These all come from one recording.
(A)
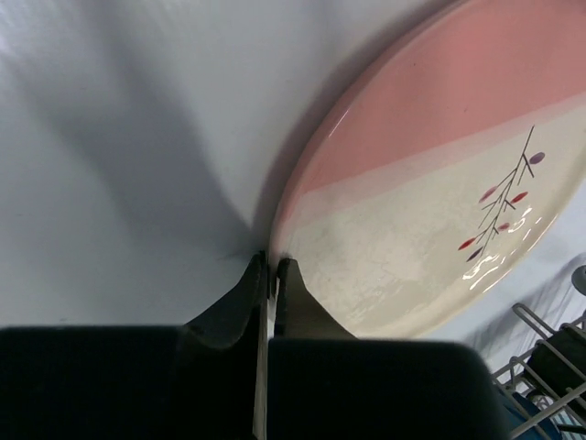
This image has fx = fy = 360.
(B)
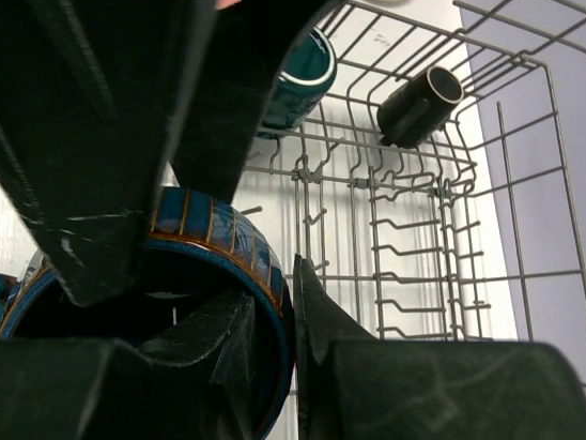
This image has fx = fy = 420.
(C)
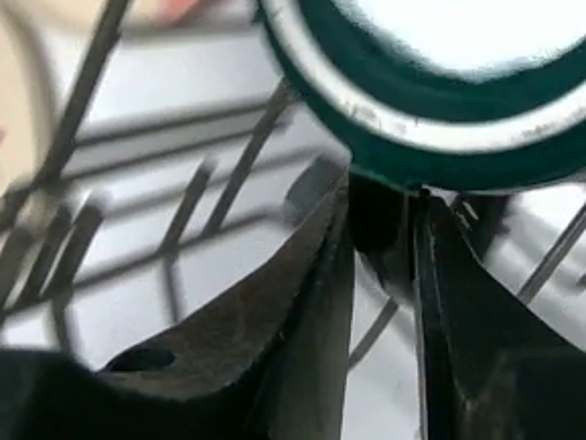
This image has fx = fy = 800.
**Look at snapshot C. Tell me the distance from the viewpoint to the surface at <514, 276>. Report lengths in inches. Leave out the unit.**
11.3

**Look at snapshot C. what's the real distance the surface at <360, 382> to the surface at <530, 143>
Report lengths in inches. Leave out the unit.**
9.8

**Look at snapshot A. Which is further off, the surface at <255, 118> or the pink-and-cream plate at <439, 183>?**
pink-and-cream plate at <439, 183>

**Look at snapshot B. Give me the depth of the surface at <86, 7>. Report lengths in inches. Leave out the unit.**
2.7

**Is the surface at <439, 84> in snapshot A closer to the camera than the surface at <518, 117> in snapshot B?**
yep

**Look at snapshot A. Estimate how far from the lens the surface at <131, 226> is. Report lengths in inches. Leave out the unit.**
4.6

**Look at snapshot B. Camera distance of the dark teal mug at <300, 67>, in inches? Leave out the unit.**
14.3

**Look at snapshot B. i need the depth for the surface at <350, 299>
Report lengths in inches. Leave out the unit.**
18.1

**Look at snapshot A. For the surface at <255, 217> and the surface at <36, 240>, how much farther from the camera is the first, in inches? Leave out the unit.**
1.3

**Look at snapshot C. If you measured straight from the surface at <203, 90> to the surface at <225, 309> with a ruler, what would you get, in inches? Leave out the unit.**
10.8

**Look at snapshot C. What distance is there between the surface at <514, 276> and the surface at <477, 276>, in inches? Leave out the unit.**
7.6

